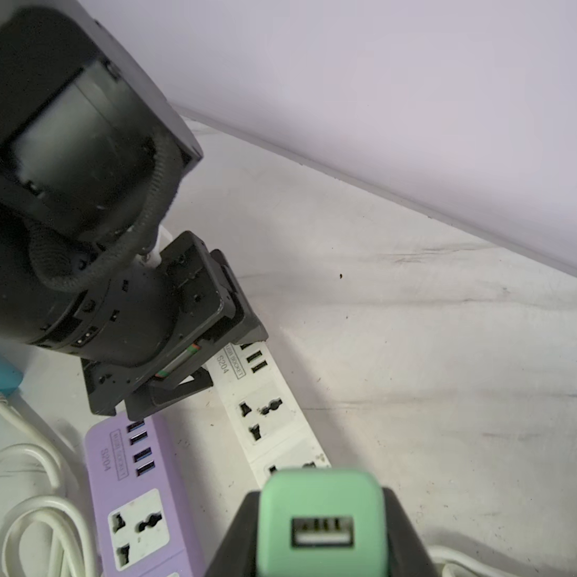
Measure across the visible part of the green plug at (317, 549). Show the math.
Real size ≈ 2.7 cm
Opposite edges: (256, 549), (387, 549)
Apparent size = 387 − 256 = 131 px
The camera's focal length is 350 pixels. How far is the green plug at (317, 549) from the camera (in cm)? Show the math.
Depth = focal length × real size / apparent size = 350 × 2.7 / 131 = 7.2 cm
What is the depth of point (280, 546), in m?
0.073
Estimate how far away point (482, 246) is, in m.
0.382
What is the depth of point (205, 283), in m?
0.208
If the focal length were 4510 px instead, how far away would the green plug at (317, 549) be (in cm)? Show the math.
Depth = focal length × real size / apparent size = 4510 × 2.7 / 131 = 93.0 cm
